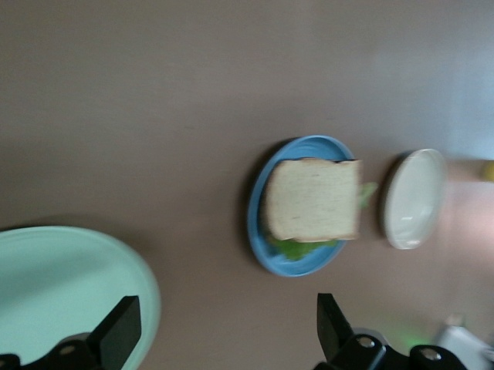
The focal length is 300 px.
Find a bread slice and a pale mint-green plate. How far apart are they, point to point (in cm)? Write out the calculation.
Bread slice: at (311, 196), depth ≈ 39.2 cm
Pale mint-green plate: at (65, 275), depth ≈ 27.4 cm
Gap in the image plane ≈ 26.0 cm
Depth gap = 39.2 − 27.4 = 11.8 cm
Total distance = √(gap in the image plane² + depth gap²) = √(26.0² + 11.8²) = 28.6 cm
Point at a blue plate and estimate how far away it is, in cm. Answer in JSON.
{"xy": [316, 146], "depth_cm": 41.3}
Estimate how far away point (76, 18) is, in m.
0.25
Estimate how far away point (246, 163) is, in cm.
37.3
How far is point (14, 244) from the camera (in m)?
0.24
